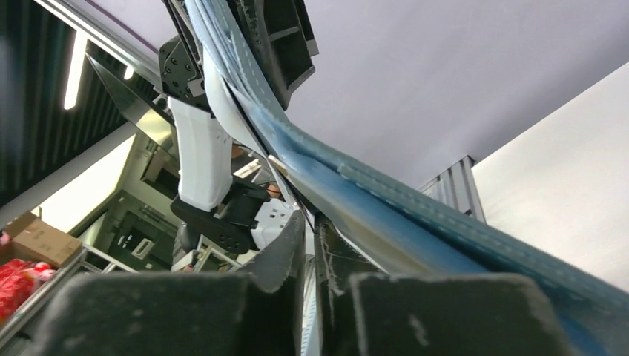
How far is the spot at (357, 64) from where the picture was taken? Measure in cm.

59.4 cm.

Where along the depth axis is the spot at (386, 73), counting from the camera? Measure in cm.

59.2 cm.

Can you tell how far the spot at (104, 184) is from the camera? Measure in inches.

168.5 in.

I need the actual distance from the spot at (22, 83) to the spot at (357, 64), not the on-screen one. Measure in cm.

316.9 cm.

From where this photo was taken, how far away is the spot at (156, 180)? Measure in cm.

498.4 cm.

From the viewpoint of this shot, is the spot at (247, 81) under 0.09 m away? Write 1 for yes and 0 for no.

0

